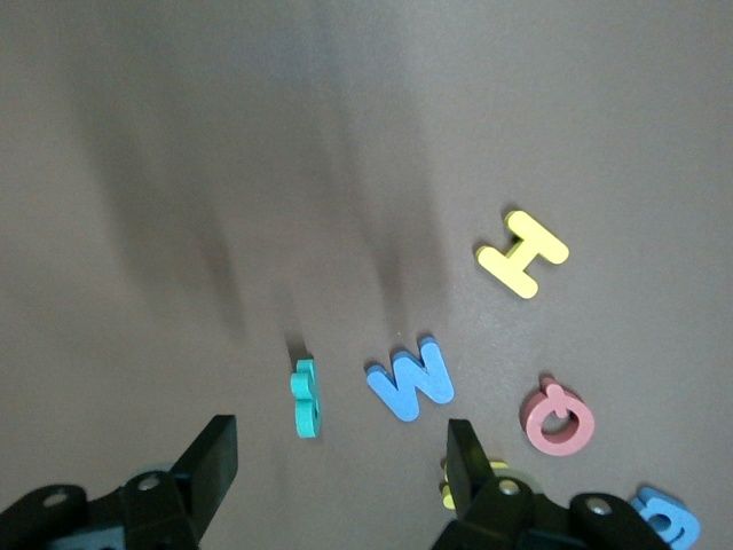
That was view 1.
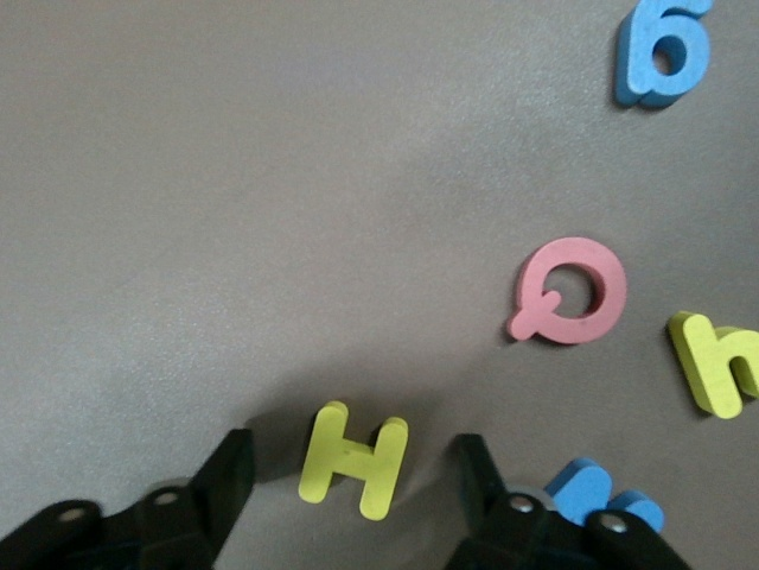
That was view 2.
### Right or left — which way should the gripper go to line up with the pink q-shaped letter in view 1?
right

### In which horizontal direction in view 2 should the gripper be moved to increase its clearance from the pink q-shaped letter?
left

